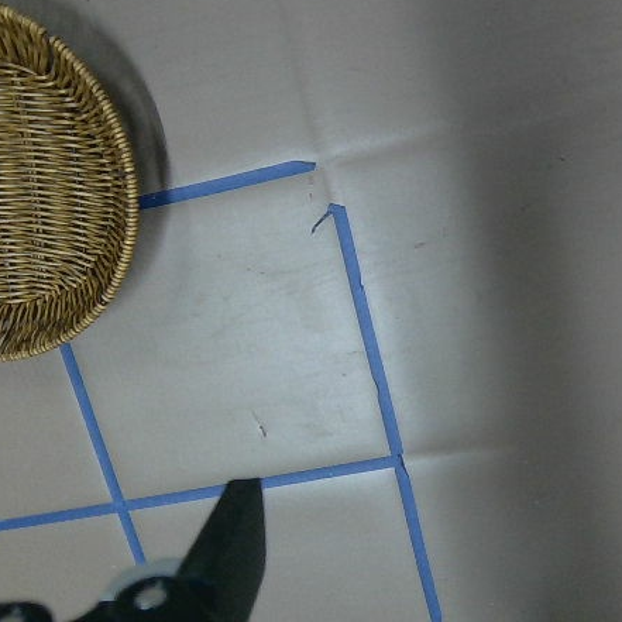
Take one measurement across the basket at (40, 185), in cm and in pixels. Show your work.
Actual span: about 22.2 cm
Edges: (39, 27), (39, 353)
Apparent span = 353 - 27 = 326 px
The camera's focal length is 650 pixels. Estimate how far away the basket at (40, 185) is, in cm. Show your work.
Distance = focal length * actual span / apparent span = 650 * 22.2 / 326 = 44.3 cm
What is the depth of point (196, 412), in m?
0.515
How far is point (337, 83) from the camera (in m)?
0.448
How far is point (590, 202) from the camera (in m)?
0.454
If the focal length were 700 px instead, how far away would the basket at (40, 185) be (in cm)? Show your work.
Distance = focal length * actual span / apparent span = 700 * 22.2 / 326 = 47.7 cm
